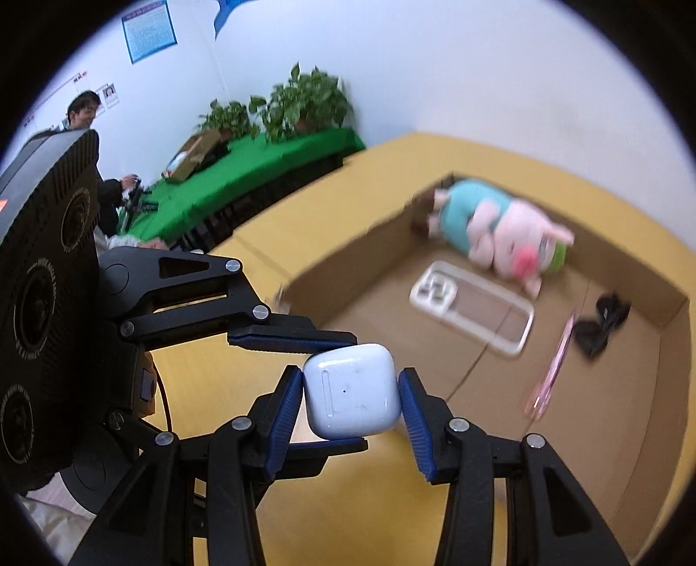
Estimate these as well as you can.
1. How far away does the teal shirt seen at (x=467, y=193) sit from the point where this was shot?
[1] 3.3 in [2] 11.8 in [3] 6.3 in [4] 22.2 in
[2]
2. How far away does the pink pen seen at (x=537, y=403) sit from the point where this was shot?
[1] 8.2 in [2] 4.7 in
[1]
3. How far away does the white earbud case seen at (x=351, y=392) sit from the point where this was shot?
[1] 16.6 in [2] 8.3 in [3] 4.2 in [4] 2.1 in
[3]
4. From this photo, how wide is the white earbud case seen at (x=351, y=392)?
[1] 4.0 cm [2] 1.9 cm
[1]
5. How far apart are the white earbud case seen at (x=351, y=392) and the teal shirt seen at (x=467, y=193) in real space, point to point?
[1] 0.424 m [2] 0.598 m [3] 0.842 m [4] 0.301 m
[4]
